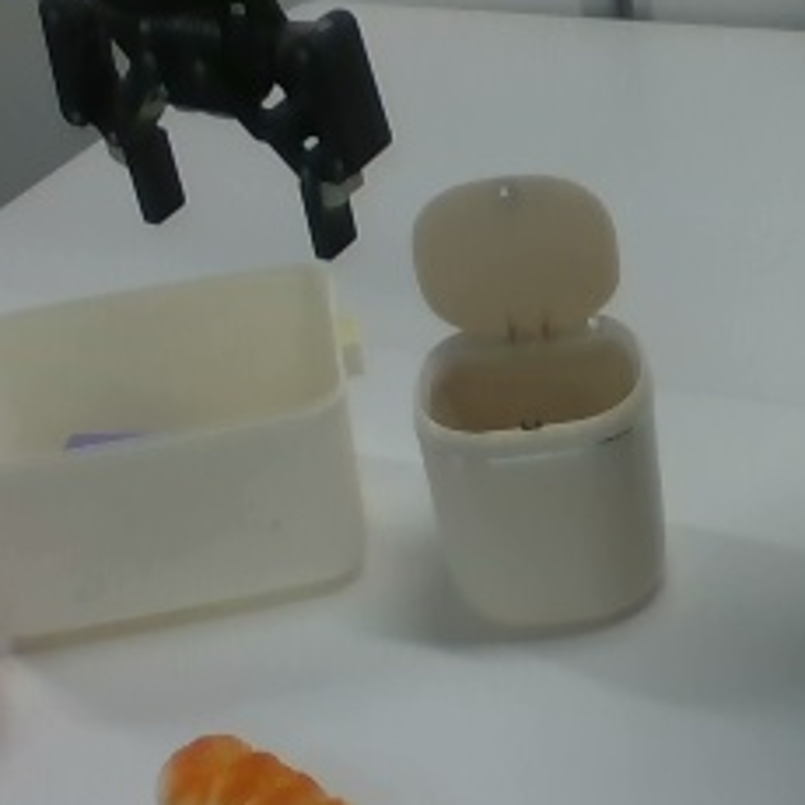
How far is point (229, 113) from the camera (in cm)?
84.6
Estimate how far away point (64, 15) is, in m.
0.857
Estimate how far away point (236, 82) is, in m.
0.827
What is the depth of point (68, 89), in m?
0.883
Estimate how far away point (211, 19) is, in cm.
81.8
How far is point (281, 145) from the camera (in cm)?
83.9
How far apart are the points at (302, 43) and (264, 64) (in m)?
0.028
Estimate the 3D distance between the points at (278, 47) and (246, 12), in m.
0.018
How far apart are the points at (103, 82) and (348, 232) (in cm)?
13.2
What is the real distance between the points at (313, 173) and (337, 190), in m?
0.015
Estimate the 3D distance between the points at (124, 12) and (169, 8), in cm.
1.9
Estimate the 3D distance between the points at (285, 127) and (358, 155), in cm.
3.2
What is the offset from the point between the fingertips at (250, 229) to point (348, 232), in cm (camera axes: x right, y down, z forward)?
4.5, 0.6, -3.5
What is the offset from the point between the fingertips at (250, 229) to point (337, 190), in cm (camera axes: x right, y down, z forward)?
4.2, -1.0, -4.7
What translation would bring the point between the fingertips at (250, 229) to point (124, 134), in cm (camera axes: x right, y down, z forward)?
-5.0, -3.7, -1.5
